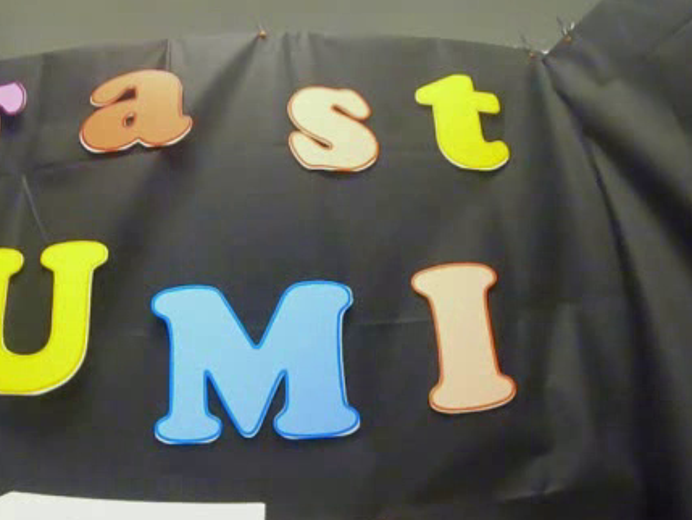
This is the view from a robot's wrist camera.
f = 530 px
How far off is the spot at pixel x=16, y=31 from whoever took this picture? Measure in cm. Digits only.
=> 203.8
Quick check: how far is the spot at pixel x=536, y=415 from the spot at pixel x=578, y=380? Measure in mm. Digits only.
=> 117
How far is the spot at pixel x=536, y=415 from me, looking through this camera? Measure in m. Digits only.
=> 0.897
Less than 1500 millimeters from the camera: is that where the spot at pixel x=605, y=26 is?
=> yes
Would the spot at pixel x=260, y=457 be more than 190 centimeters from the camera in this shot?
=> no
